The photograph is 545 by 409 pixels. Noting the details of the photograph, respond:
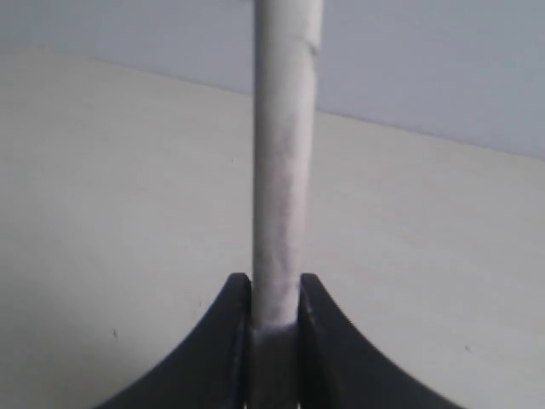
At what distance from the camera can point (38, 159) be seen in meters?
0.426

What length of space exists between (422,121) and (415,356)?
0.254 metres

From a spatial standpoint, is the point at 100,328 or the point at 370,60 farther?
the point at 370,60

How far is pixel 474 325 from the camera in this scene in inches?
11.61

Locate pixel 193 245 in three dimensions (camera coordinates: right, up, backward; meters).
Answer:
(-0.064, -0.047, -0.346)

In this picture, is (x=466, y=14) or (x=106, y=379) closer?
(x=106, y=379)

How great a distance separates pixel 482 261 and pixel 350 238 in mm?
103

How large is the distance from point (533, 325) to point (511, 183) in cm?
14.7

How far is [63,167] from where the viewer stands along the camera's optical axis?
417 mm

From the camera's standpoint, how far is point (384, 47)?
0.406 m

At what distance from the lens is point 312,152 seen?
43.0 centimetres

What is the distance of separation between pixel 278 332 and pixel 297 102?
0.050 meters

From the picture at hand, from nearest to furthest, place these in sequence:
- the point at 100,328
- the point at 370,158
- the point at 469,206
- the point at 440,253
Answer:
the point at 100,328
the point at 440,253
the point at 469,206
the point at 370,158

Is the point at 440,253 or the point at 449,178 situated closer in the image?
the point at 440,253

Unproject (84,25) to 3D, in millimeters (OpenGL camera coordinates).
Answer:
(-246, 215, -558)

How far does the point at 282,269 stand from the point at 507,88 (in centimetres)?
38.2

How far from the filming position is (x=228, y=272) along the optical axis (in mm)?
328

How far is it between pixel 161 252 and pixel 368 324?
0.556 feet

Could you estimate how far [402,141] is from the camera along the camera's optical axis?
0.439 meters

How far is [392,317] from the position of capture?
11.80 inches

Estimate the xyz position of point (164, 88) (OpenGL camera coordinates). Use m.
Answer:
(-0.131, 0.123, -0.520)

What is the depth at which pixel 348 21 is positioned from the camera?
15.84 inches

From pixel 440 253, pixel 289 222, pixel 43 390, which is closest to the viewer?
pixel 289 222
